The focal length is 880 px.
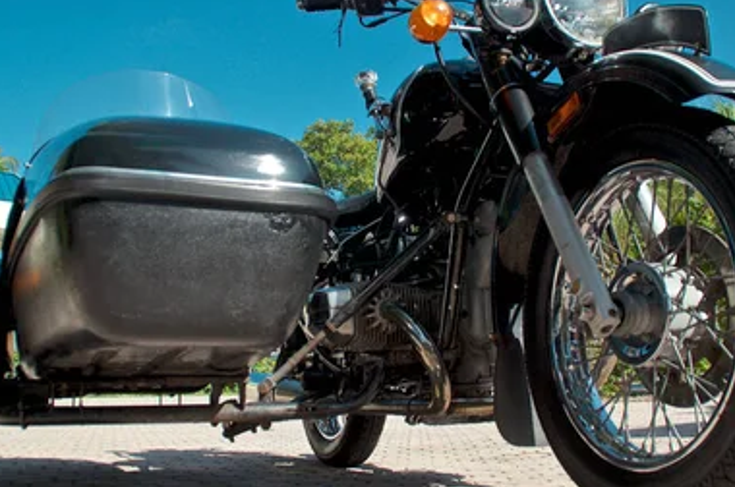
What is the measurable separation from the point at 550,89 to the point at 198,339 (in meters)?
1.51

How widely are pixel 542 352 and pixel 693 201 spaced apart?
67 cm

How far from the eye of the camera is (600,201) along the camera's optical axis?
2.74 meters

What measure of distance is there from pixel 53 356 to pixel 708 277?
196cm

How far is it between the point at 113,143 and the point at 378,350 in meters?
1.53

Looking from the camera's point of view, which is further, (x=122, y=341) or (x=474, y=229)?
(x=474, y=229)

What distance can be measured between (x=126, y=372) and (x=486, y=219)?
1373mm

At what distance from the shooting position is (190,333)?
2.51 metres

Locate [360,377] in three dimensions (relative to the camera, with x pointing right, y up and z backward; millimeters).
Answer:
(-28, -571, -3727)

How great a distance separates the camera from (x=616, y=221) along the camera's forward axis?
2817 mm

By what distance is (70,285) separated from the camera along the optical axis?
7.95 feet

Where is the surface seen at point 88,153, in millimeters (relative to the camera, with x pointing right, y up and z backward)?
(-769, 247, -2441)

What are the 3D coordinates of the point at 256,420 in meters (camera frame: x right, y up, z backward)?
(-0.40, -0.63, -3.14)

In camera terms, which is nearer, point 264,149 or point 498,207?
point 264,149

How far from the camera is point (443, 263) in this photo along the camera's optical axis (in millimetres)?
3487

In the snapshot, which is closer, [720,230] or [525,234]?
[720,230]

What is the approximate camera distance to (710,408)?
2334 mm

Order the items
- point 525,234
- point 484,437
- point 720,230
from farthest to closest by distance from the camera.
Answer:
point 484,437 → point 525,234 → point 720,230

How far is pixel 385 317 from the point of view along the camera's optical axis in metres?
3.39

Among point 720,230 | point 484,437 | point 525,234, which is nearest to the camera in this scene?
point 720,230

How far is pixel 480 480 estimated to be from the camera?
3.71 meters

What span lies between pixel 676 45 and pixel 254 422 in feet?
6.21

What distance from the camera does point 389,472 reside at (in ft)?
14.2
